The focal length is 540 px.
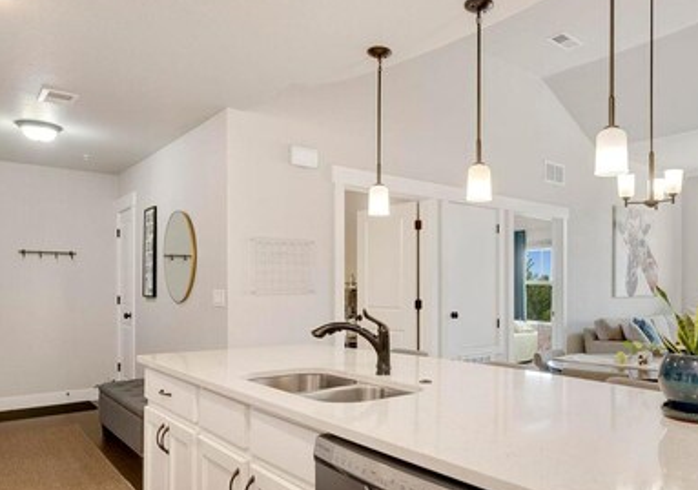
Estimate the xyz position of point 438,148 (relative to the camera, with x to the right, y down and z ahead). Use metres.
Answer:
(0.82, -0.84, 4.83)

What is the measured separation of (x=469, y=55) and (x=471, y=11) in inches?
99.7

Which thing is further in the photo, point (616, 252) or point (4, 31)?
point (616, 252)

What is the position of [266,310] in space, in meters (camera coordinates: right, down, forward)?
(-0.55, 0.47, 3.88)

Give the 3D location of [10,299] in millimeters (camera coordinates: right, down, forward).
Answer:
(-3265, 579, 5883)

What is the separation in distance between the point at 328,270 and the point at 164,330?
1647 mm

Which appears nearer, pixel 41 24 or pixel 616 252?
pixel 41 24

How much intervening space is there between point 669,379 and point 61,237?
612 cm

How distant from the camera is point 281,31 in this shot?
9.12 ft

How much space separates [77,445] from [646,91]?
614 centimetres

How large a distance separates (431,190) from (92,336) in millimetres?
4026

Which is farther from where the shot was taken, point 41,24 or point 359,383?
point 41,24

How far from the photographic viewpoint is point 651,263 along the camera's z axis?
7.12 m

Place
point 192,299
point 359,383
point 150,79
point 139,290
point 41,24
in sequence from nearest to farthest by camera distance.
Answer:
point 359,383
point 41,24
point 150,79
point 192,299
point 139,290

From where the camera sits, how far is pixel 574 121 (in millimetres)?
6049

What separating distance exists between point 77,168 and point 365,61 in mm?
4149

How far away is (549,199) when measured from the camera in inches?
225

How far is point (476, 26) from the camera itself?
8.33ft

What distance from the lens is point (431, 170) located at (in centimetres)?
478

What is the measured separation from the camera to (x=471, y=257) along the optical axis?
4.92 m

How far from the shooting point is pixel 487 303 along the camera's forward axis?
16.5ft

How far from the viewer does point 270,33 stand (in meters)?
2.80

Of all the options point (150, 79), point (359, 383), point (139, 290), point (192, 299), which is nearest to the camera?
point (359, 383)
